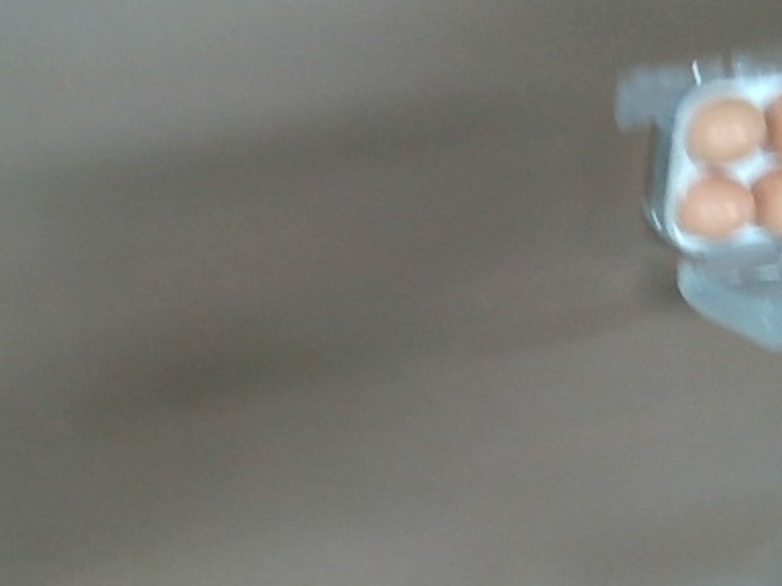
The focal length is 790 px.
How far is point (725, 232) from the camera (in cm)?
48.0
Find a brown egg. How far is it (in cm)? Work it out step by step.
Pixel: (725, 131)
Opposite edges: (689, 130), (764, 130)
Apparent span = 764 − 689 = 75 px
Physical span ≈ 4.5 cm
Depth = focal length × physical span / apparent span = 790 × 4.5 / 75 = 47.4 cm
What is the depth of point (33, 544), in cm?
53.5
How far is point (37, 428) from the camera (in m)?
0.496
